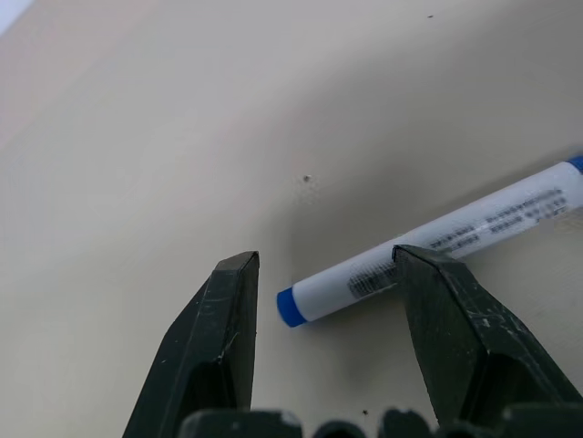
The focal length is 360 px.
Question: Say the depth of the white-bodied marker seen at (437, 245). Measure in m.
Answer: 0.107 m.

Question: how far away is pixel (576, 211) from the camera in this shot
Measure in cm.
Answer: 10.5 cm.

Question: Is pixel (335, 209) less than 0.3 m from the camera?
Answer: Yes.

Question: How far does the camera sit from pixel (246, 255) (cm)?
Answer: 11.6 cm.

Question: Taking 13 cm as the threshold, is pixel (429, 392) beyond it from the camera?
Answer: No.

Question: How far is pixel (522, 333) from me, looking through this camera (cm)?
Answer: 6.5 cm.

